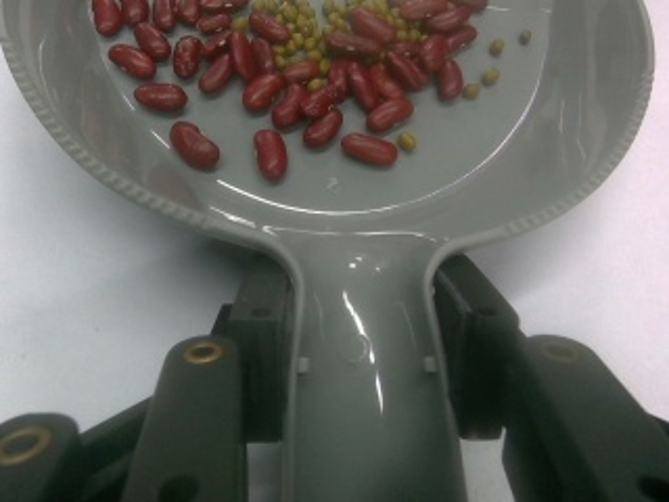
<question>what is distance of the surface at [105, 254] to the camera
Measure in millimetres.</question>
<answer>120 millimetres</answer>
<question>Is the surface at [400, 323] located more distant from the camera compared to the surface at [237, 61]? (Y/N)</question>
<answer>N</answer>
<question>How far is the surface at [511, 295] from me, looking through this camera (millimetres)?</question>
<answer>135 millimetres</answer>
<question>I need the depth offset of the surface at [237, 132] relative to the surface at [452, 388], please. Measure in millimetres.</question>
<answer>48 millimetres</answer>
